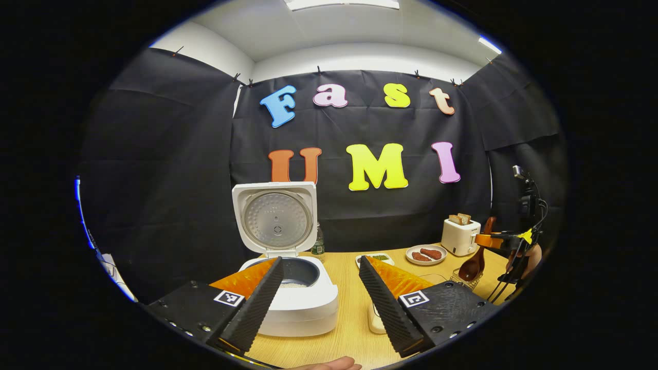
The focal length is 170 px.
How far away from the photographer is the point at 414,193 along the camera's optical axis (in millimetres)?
892

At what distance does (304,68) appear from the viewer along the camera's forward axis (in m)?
1.086

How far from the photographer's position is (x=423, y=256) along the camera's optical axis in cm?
61.5

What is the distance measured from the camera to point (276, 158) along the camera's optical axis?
3.186 ft

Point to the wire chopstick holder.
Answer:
(464, 280)

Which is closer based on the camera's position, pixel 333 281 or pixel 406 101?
pixel 333 281

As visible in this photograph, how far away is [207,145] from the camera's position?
0.745 meters

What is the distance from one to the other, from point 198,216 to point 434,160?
1.449 m

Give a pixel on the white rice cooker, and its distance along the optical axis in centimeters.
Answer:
(303, 306), 18.8 centimeters

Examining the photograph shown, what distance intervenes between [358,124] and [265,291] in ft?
3.433

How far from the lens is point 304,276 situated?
405 millimetres

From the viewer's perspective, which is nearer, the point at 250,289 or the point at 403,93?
the point at 250,289

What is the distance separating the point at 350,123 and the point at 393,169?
0.419 meters

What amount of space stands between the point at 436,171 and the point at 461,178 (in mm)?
232

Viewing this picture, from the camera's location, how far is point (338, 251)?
910 mm

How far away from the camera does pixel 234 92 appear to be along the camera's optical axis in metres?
0.870

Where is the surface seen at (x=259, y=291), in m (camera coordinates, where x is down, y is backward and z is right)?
(0.075, -0.078, -0.045)

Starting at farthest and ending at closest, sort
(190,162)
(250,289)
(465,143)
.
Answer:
(465,143)
(190,162)
(250,289)

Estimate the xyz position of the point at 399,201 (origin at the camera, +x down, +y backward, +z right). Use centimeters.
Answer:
(9.2, -90.0, 41.1)
